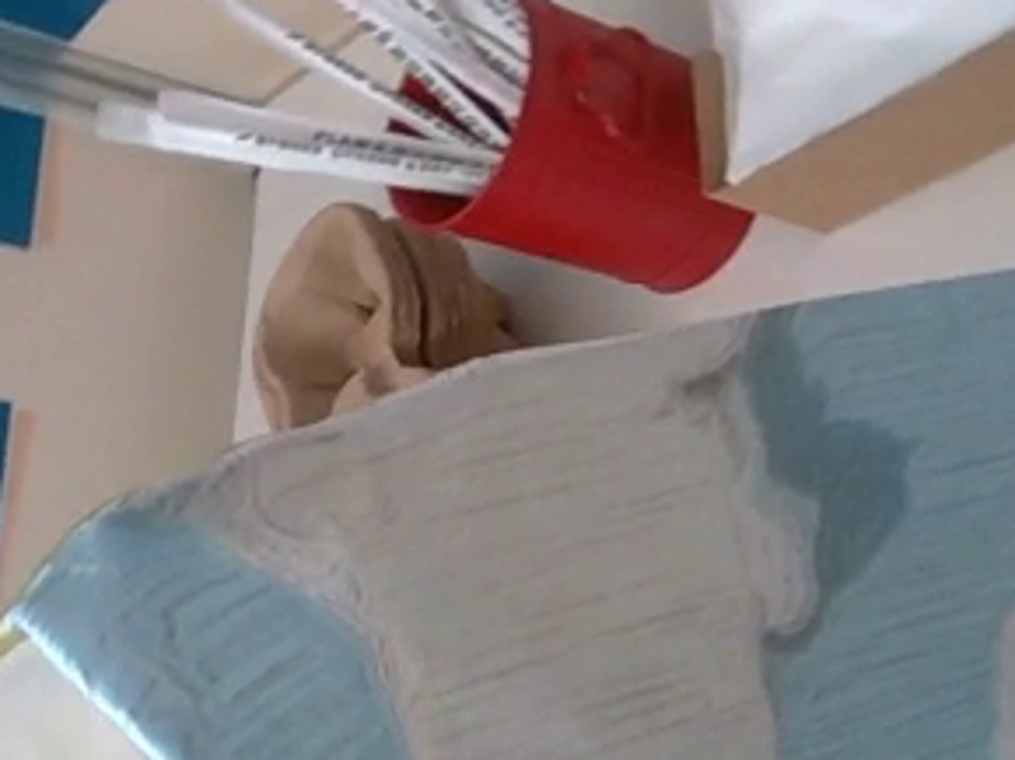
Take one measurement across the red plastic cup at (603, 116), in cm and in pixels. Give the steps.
Real size ≈ 8.6 cm
Edges: (553, 260), (634, 32)
Size in pixels = √((634 - 553)² + (260 - 32)²) = 242 px
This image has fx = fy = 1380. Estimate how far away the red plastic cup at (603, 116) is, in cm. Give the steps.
Distance = focal length × real size / size in pixels = 1380 × 8.6 / 242 = 49.0 cm
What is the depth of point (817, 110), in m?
0.432
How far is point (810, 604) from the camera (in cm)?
13.2
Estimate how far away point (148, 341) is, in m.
0.995
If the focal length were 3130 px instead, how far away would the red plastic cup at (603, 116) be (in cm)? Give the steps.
Distance = focal length × real size / size in pixels = 3130 × 8.6 / 242 = 111.2 cm
